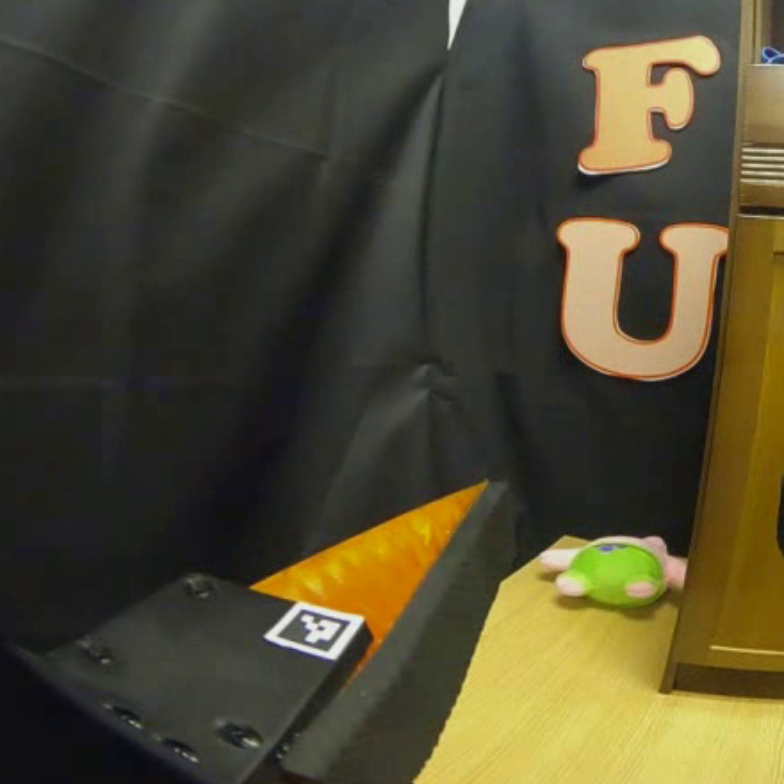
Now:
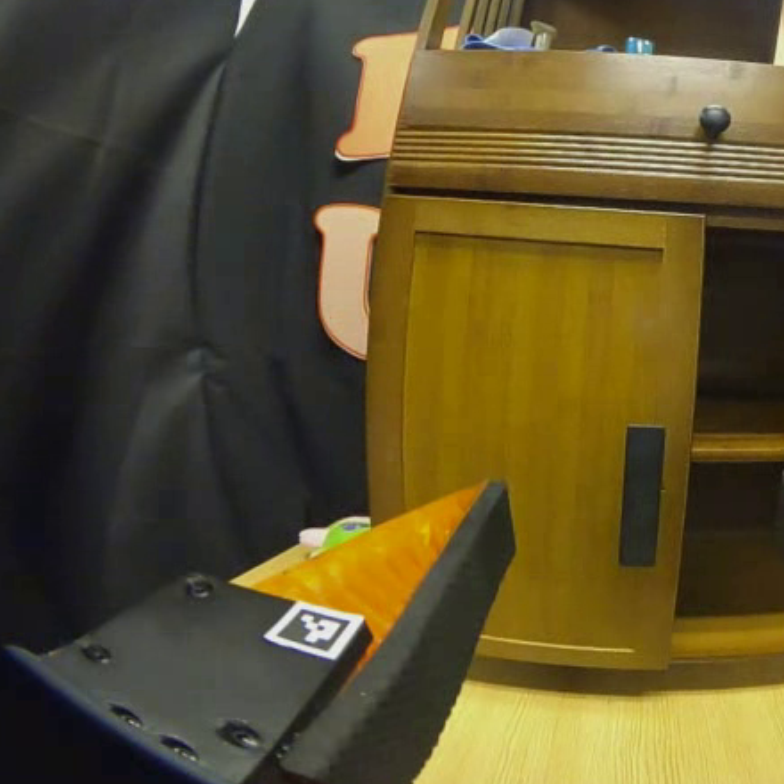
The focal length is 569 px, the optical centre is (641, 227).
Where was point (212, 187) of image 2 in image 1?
[440, 200]
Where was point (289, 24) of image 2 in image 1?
[504, 35]
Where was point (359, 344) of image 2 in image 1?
[605, 360]
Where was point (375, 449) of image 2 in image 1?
[715, 468]
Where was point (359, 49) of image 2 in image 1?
[589, 60]
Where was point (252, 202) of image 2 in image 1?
[481, 216]
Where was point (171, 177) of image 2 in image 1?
[398, 189]
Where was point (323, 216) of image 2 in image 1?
[566, 230]
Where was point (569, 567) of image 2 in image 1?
out of view
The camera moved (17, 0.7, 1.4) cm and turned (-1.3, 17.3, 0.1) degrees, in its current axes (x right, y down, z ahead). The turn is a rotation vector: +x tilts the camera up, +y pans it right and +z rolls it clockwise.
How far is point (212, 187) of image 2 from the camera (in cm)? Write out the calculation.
Same point in image 1: (440, 200)
Lens distortion: too large to triangulate
Depth ≈ 100.8 cm
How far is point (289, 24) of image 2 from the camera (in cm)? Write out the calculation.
Same point in image 1: (504, 35)
Lens distortion: too large to triangulate
Depth ≈ 115.3 cm
